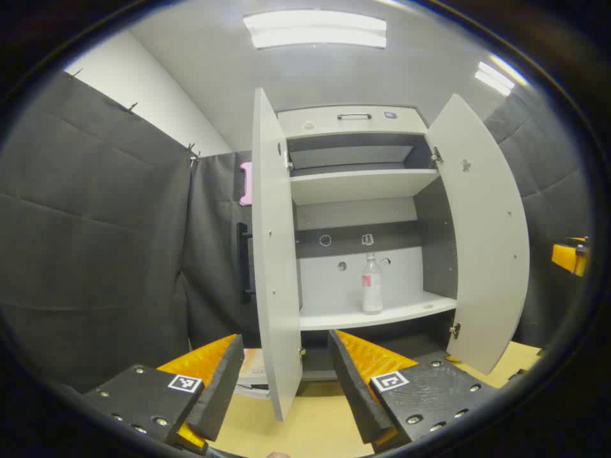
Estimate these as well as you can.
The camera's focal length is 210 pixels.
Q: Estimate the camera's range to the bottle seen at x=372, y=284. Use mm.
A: It's 568 millimetres away.
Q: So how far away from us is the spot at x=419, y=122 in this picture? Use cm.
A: Its depth is about 57.1 centimetres.
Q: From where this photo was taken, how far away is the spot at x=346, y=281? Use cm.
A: The depth is 77.0 centimetres.
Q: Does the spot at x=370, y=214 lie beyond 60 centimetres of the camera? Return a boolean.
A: true
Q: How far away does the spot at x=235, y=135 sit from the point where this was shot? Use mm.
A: It's about 2773 millimetres away.
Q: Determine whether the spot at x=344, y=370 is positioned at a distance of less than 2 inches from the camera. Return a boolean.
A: false
